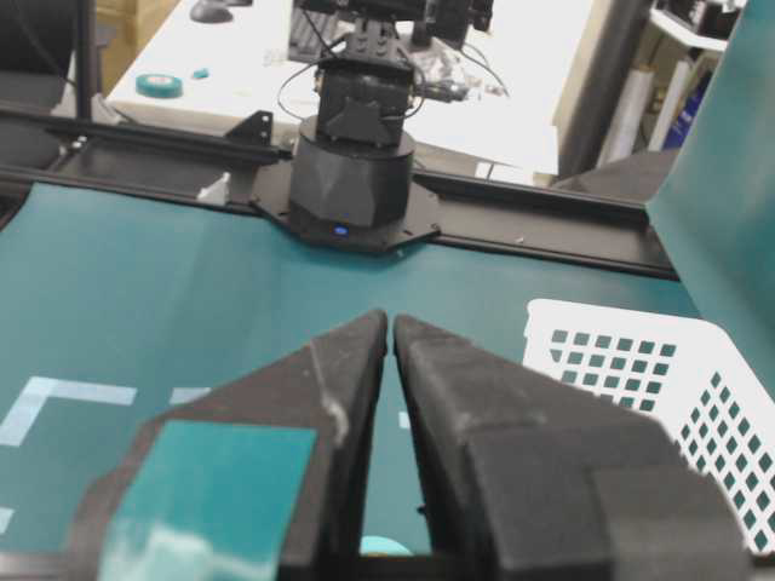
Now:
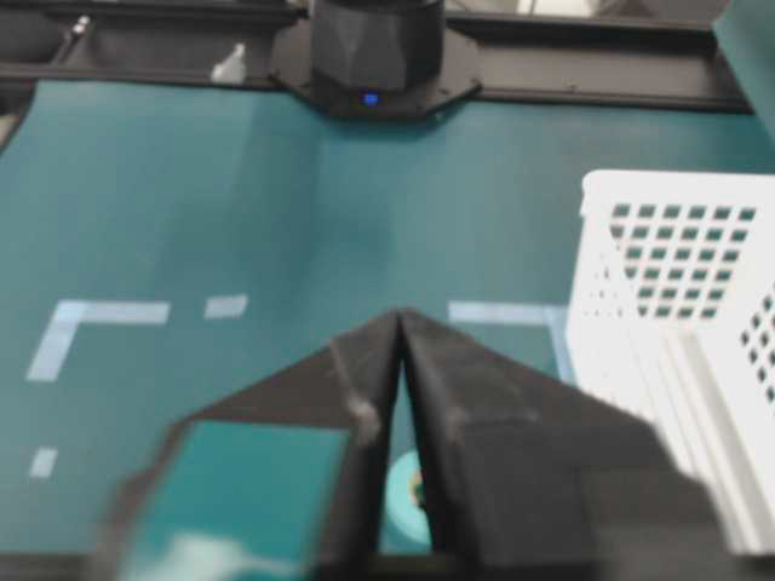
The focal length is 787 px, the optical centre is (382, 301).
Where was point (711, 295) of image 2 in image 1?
hidden
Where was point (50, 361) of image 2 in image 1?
[17, 429]
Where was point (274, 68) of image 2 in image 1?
[255, 196]
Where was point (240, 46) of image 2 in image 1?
[226, 174]
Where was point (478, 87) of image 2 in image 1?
[438, 232]
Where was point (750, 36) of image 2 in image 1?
[676, 214]
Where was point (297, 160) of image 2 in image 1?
[268, 276]
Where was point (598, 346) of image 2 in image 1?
hidden
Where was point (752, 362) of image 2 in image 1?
hidden
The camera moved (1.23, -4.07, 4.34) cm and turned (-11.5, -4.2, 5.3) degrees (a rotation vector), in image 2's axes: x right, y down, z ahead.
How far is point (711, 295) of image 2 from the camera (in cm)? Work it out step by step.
Match in image 1: hidden, so can't triangulate
Estimated depth ≈ 54.9 cm
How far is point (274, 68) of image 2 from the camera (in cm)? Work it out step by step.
Match in image 1: (255, 196)
Lens distortion: small
Without the rotation = (255, 196) rotated by (11.5, 4.2, -5.3) degrees = (292, 41)
Disparity in y = 41 - 68 = -27 px
Pixels from centre = 41 - 301 = -260 px
Depth = (focal length × move down - pixels from centre × move ahead) / disparity = (787 × (-4.07) - (-260) × 4.34) / (-27) = (-3203.09 - (-1128.4)) / (-27) = -2074.69 / (-27) = 76.8 cm
